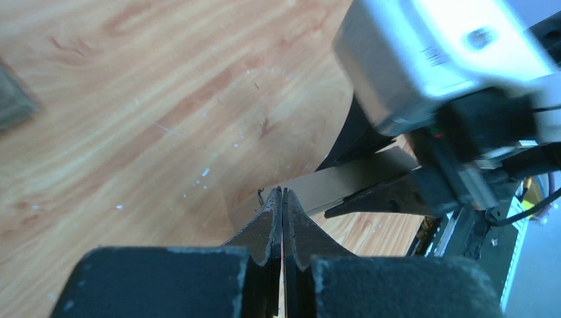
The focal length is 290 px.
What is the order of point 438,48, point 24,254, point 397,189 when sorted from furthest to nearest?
1. point 24,254
2. point 397,189
3. point 438,48

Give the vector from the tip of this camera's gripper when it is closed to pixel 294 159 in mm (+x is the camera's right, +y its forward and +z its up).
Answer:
(10, 138, 20)

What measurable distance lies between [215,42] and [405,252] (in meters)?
0.299

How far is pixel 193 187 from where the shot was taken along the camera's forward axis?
24.1cm

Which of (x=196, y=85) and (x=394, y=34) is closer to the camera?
(x=394, y=34)

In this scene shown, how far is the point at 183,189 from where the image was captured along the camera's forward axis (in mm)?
238

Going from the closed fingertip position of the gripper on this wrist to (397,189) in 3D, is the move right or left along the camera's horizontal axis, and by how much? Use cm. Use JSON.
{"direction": "right", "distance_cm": 6.1}

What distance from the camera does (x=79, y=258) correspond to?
19.7 centimetres

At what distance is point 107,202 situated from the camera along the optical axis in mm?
213

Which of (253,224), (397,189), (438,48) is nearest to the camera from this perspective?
(438,48)

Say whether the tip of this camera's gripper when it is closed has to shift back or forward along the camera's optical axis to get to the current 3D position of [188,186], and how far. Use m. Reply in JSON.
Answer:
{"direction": "forward", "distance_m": 0.090}

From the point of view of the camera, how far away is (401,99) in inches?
3.05

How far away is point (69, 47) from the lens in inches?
9.17

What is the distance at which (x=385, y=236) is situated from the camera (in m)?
0.306

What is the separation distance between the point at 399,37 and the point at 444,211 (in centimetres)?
8.1

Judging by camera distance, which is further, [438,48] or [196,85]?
[196,85]

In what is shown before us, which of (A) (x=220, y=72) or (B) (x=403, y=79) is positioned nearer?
(B) (x=403, y=79)

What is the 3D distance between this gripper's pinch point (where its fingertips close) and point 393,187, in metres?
0.060

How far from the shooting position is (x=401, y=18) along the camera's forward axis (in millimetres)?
72

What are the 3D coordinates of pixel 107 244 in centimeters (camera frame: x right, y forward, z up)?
(-13.0, 20.6, -6.0)

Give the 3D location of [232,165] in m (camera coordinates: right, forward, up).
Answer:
(-0.048, 0.260, -0.004)

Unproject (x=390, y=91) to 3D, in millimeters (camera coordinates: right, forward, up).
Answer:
(29, 80, 20)

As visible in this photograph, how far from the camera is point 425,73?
71 mm

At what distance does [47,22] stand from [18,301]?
0.690 ft

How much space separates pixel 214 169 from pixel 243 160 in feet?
0.091

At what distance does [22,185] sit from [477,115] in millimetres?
265
